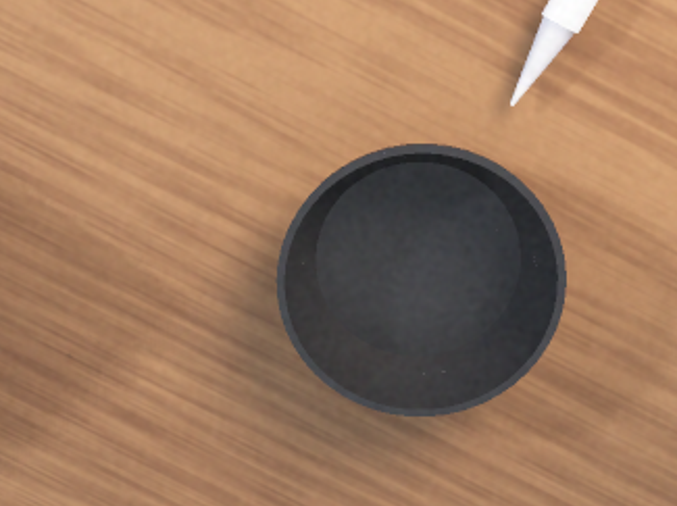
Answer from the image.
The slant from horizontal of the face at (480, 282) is 0 deg.
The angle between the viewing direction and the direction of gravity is 17 deg.
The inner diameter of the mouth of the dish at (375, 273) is 4 inches.
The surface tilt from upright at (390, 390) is 14 deg.
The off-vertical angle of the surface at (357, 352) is 24 deg.
